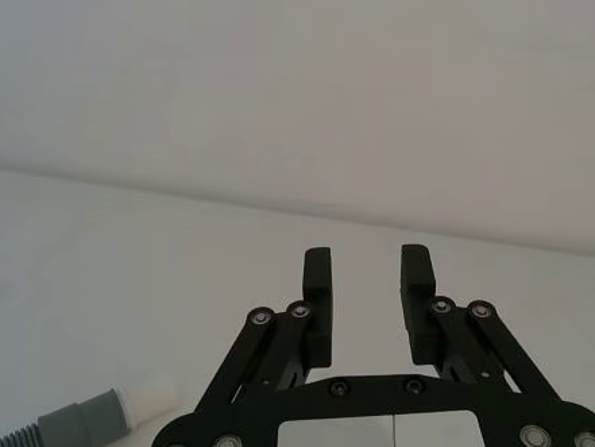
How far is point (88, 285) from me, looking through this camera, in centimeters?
37.1 centimeters
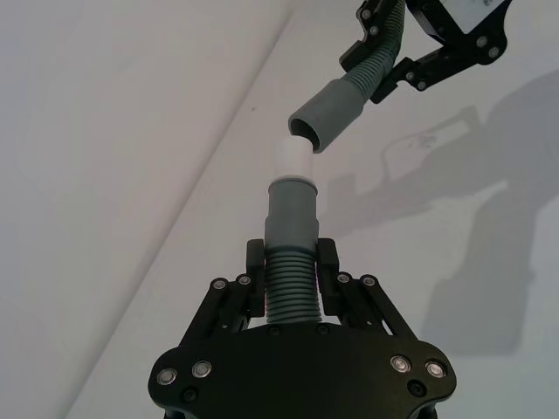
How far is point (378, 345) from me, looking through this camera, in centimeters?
10.8 centimeters
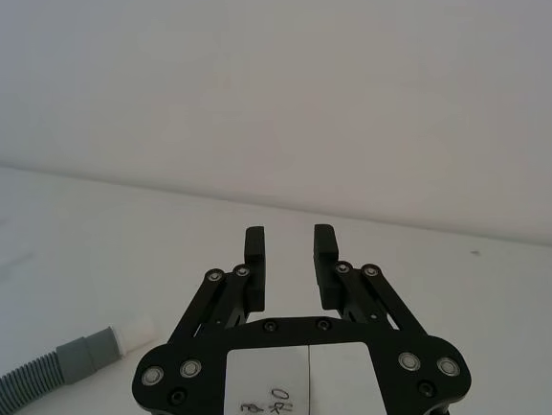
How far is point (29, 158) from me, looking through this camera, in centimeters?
53.1 centimeters
